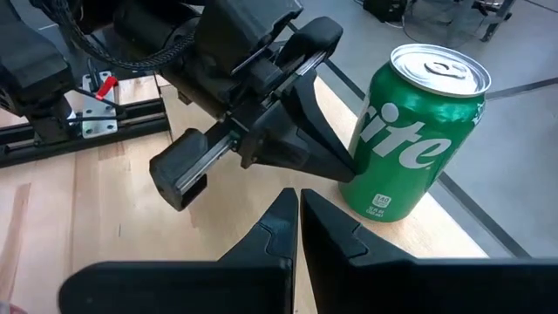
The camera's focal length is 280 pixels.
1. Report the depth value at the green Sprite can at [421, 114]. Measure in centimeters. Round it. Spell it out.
Fifteen centimetres
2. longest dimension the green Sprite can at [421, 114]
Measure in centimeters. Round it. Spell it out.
Twelve centimetres
